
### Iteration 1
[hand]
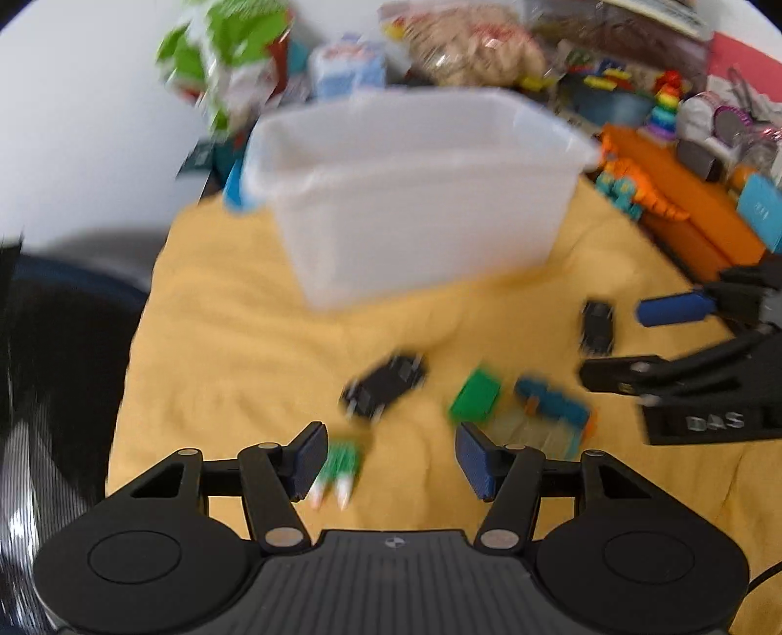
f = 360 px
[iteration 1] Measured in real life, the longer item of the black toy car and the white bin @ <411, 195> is the white bin.
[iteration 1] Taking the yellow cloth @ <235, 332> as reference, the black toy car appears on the right side in the photo.

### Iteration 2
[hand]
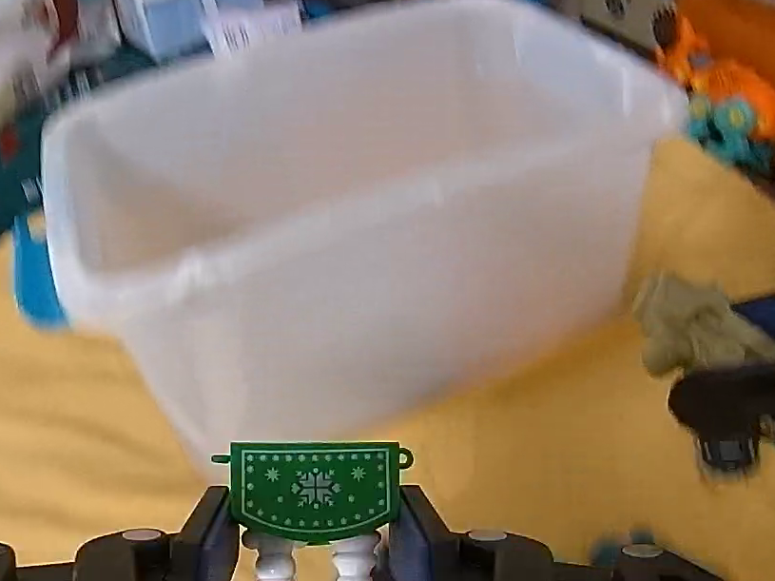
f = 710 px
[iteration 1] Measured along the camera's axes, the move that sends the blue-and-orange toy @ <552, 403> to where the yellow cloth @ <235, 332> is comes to 0.24 m left, 0.05 m up and 0.07 m forward.
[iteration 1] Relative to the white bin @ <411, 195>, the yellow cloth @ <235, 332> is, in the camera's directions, 0.14 m left, 0.09 m down and 0.07 m forward.
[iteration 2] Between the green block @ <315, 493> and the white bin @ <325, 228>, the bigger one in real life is the white bin.
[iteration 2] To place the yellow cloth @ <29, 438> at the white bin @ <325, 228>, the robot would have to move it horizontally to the right in the image.
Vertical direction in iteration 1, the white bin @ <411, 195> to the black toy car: down.
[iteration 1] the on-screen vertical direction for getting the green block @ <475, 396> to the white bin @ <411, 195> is up
